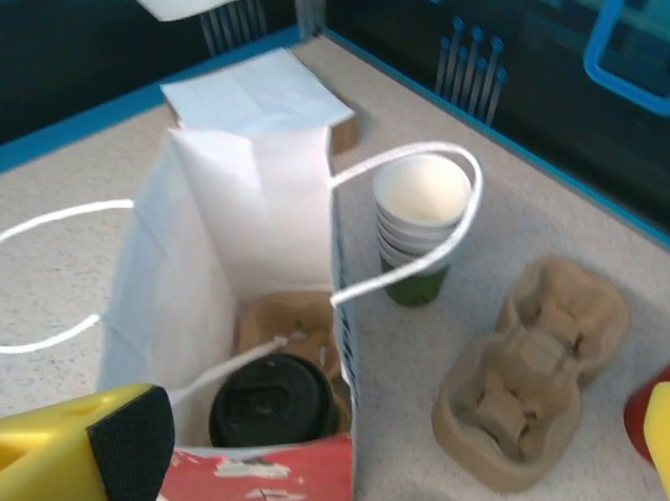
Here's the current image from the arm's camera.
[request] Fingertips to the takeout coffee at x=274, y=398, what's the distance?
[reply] 11 inches from the fingertips.
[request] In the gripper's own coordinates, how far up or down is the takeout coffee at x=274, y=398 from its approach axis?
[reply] Move the gripper 7 inches down.
